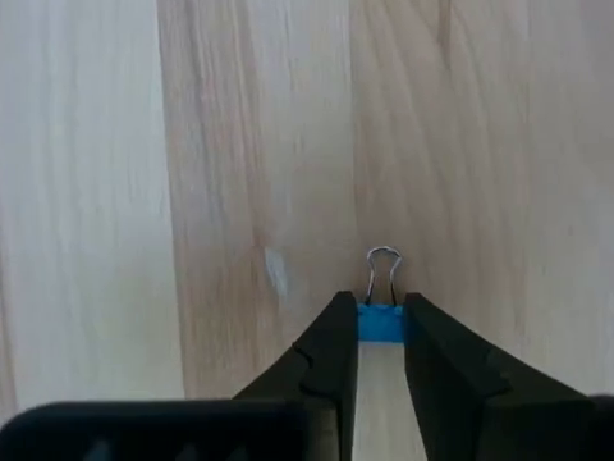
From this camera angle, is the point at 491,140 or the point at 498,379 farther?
the point at 491,140

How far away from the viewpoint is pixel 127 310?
0.104m

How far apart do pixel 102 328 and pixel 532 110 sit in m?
0.119

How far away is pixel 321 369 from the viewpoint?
0.066m

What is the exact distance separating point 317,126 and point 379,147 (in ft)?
0.051

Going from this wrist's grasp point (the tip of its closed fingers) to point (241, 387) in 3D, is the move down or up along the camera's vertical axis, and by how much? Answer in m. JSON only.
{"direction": "down", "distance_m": 0.020}

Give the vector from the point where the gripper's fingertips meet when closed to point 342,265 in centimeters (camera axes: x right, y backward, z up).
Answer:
(-0.9, 0.5, 1.1)

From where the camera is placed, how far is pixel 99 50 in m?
0.097

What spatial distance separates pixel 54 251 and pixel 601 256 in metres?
0.139

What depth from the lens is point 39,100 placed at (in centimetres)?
9.8

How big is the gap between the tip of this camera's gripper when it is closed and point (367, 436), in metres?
0.035

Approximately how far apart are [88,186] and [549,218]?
0.114 m

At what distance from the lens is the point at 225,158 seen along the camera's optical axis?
10.0 centimetres

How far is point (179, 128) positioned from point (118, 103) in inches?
0.58

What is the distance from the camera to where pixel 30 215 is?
102 mm

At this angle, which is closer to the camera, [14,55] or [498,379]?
[498,379]

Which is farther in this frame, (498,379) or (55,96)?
(55,96)

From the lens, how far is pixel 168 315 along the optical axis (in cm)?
10.5

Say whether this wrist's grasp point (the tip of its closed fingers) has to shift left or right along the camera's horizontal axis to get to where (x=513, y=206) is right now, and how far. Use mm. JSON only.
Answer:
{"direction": "right", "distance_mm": 35}

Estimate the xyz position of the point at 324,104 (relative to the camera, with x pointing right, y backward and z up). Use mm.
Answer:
(4, -98, 30)

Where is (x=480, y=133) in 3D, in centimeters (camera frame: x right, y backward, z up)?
(4.3, -9.9, 2.4)

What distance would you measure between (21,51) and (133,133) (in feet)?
0.097

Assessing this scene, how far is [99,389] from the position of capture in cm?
10.7

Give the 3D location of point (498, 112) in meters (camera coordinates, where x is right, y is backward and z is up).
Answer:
(0.047, -0.099, 0.029)

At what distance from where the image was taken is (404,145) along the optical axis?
0.100 m
